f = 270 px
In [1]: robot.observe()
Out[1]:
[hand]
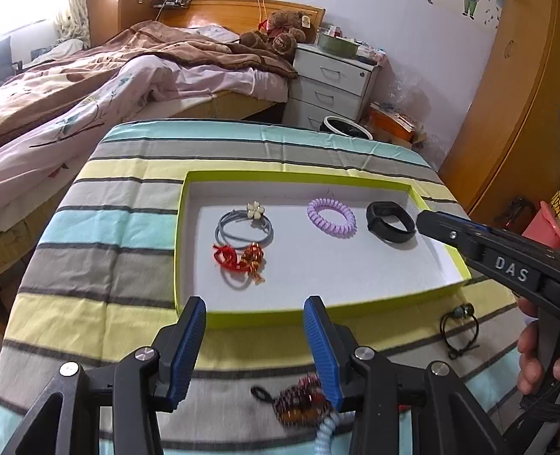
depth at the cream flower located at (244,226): 25 cm
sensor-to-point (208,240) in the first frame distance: 23 cm
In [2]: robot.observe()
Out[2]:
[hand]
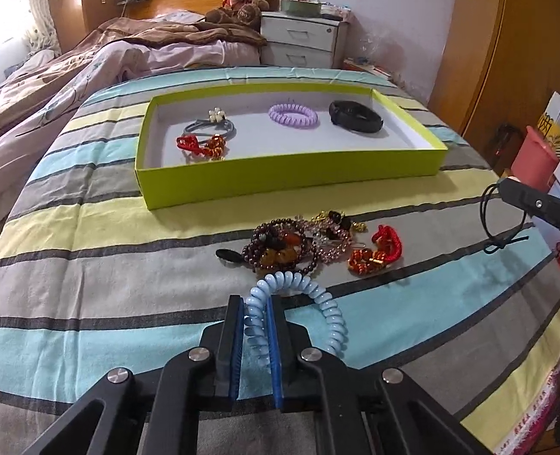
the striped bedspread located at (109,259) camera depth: 14 cm
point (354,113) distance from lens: 30 cm
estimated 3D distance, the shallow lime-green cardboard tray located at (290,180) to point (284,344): 13 cm
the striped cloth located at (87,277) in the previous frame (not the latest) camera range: 17 cm
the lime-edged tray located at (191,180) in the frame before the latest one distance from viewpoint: 25 cm
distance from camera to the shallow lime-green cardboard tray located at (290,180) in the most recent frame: 19 cm
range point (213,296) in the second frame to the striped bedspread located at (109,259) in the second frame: 7 cm
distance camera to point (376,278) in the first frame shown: 24 cm
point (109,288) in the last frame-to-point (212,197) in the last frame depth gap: 5 cm
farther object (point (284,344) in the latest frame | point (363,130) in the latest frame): point (363,130) in the latest frame
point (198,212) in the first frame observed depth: 25 cm
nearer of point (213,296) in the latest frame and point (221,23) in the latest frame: point (213,296) in the latest frame
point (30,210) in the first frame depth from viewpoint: 40 cm
